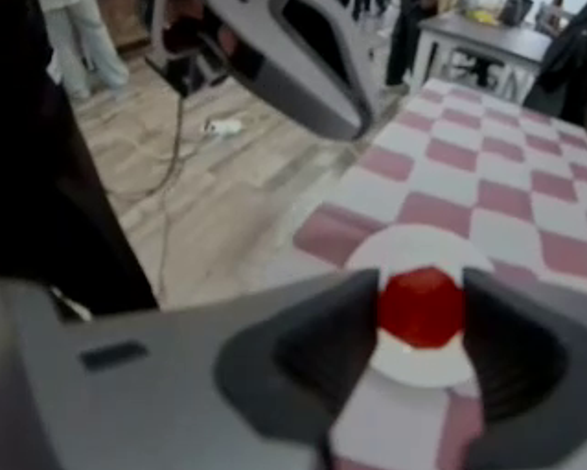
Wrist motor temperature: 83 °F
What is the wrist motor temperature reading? 83 °F
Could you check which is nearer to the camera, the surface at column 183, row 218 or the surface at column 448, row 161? the surface at column 448, row 161
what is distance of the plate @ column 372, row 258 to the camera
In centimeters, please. ~26.7 cm
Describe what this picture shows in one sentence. A gripper with dark fingers is around a red object above a white round plate on a checkered tablecloth, with a room, another table and people's legs in the background.
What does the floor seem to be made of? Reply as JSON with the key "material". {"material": "wood or wood-look planks"}
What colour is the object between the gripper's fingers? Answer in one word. Red
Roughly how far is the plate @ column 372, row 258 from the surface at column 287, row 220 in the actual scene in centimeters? ~104.1 cm
